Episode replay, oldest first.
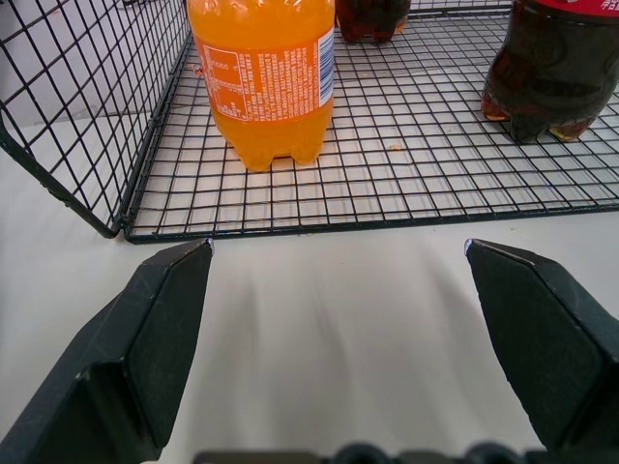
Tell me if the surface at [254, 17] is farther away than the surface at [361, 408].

Yes.

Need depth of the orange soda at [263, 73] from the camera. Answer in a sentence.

It's 6.4 in away.

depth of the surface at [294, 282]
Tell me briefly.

Depth: 6.1 in.

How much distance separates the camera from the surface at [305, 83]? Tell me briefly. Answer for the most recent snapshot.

Depth: 6.8 in.

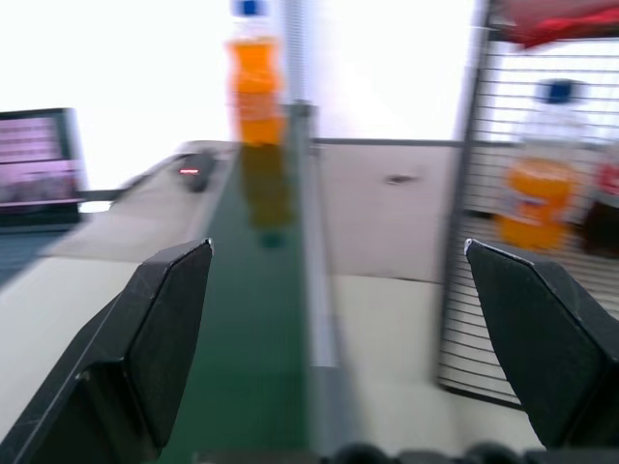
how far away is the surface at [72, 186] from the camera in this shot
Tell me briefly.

Estimated at 27.0 in.

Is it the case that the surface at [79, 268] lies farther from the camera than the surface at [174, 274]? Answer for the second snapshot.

Yes.

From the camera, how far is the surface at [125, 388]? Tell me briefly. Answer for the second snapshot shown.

Roughly 2.4 in from the viewpoint.

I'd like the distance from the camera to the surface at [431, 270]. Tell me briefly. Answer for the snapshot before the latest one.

6.2 in or so.

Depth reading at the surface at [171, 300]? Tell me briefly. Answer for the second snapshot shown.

Estimated at 2.9 in.

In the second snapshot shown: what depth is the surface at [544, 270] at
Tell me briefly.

About 3.0 in from the camera.

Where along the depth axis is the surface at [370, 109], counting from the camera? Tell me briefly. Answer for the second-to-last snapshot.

Depth: 9.7 in.

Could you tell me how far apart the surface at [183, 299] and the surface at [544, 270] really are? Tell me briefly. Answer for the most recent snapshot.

Close to 2.9 in.

